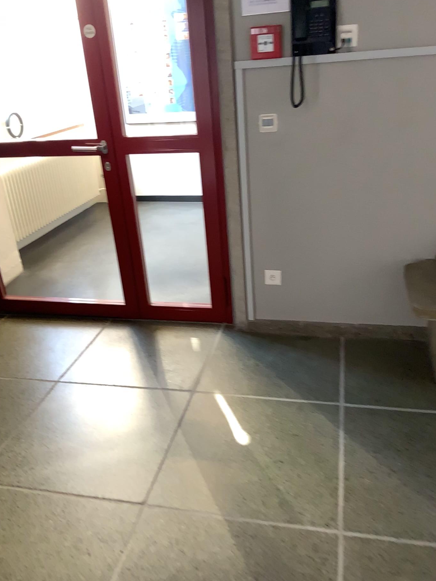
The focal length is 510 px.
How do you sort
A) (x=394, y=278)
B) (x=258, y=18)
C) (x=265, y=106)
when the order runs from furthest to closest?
(x=394, y=278) → (x=265, y=106) → (x=258, y=18)

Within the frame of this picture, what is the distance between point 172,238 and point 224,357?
81.7 inches

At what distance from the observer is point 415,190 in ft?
7.94

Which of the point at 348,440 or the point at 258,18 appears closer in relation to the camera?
the point at 348,440

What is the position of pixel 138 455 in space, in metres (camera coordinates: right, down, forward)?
(-0.32, 0.68, 2.09)

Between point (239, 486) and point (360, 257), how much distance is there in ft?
4.36

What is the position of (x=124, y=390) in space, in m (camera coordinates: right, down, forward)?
(-0.46, 0.49, 2.50)

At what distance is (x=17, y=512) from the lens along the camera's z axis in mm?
1867

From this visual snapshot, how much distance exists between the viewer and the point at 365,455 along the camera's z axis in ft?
6.54

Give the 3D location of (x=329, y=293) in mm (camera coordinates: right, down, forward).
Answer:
(604, 13, 2747)

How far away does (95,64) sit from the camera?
8.39ft

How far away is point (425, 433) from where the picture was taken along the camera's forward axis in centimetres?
208

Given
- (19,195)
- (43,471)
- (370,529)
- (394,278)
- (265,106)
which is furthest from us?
(19,195)

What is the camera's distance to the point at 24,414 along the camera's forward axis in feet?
7.82

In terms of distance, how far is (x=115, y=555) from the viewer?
167 cm

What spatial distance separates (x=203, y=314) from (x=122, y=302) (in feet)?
1.88

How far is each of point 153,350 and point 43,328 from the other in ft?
2.69

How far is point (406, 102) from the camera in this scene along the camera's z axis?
2.27 meters

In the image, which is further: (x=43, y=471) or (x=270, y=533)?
(x=43, y=471)

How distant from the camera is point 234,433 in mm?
2168

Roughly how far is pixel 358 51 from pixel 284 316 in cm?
138

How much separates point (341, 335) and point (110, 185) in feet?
5.01

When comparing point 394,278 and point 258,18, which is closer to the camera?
point 258,18
